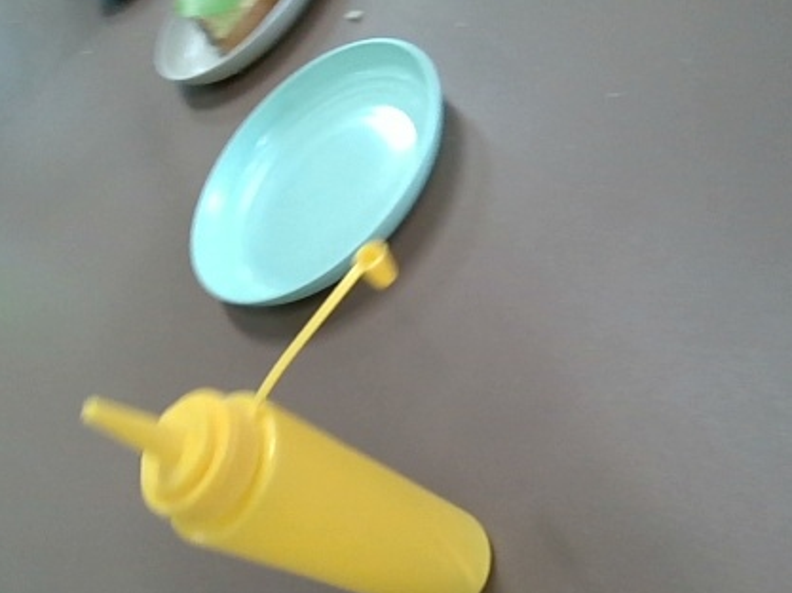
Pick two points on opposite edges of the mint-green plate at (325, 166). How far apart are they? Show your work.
Physical span ≈ 19.8 cm
Edge pixels: (206, 287), (430, 63)
Apparent span = √((430 − 206)² + (287 − 63)²) = 317 px
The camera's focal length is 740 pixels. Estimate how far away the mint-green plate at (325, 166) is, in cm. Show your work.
Depth = focal length × physical span ÷ apparent span = 740 × 19.8 ÷ 317 = 46.2 cm
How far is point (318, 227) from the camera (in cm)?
46.8
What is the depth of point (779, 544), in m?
0.25
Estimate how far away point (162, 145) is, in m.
0.66
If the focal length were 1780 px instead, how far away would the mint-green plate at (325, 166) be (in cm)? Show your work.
Depth = focal length × physical span ÷ apparent span = 1780 × 19.8 ÷ 317 = 111.2 cm
